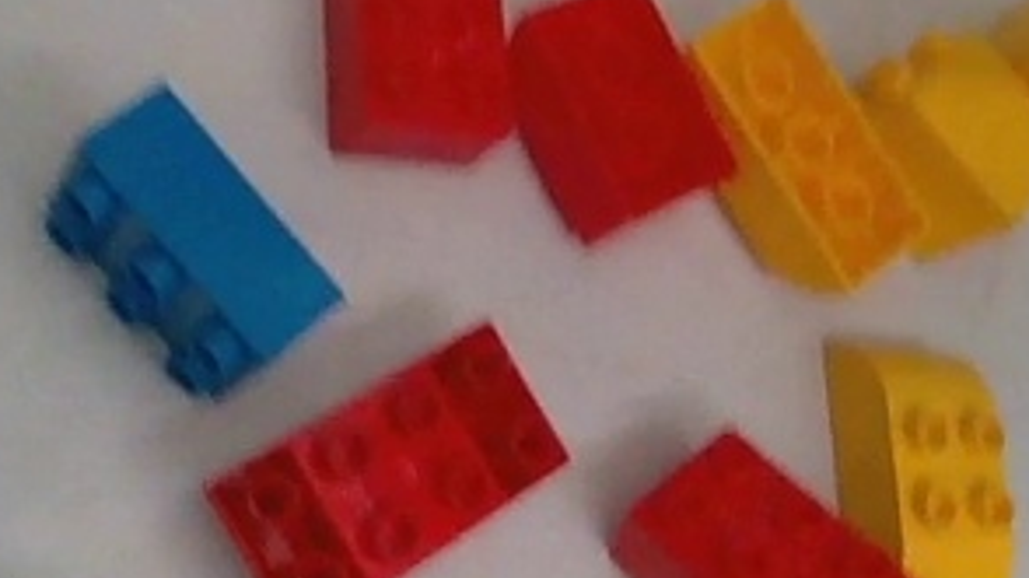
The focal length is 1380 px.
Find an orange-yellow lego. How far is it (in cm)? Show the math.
Location: (820, 201)
Edge pixels: (717, 30), (864, 277)
Size in the image = sqrt((864 - 717)**2 + (277 - 30)**2) = 287 px
True size ~ 6.3 cm
Distance = focal length * true size / size in the image = 1380 * 6.3 / 287 = 30.3 cm
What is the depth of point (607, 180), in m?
0.27
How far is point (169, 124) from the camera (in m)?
0.23
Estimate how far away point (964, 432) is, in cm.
29.9
